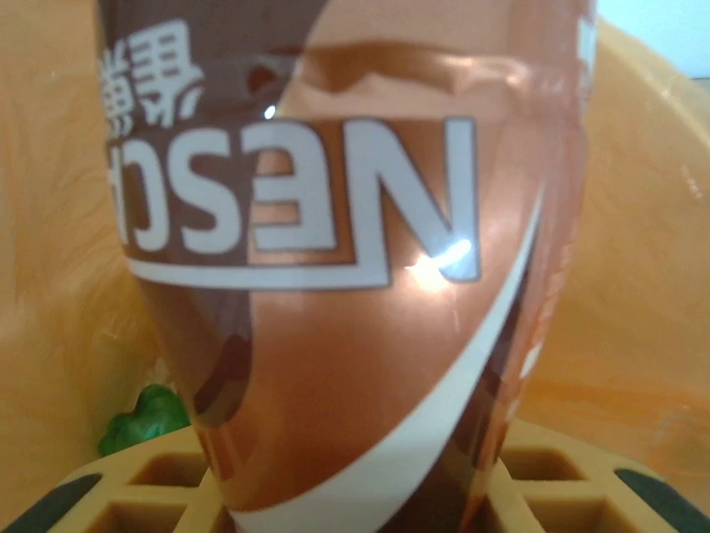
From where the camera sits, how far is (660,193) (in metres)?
0.125

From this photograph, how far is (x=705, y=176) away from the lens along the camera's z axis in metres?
0.114

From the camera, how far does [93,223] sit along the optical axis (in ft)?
0.680

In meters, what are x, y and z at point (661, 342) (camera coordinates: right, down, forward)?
(0.096, 0.024, 0.132)

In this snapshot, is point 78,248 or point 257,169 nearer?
point 257,169

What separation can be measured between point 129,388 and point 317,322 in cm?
31.4

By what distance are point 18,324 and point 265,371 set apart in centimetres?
20.1

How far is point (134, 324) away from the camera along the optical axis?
29.3cm

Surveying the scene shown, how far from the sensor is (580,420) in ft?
0.538

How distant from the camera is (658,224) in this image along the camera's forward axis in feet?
0.418

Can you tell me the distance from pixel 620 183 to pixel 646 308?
41 mm

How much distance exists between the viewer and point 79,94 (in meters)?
0.155

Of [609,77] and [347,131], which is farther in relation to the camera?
[609,77]

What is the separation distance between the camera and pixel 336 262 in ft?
0.161

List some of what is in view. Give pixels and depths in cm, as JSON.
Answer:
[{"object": "brown bottle", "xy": [366, 278], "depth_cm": 4.9}]

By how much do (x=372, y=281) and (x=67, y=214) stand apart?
193mm

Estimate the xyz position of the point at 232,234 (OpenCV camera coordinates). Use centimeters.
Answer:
(-1.4, -0.3, 5.0)
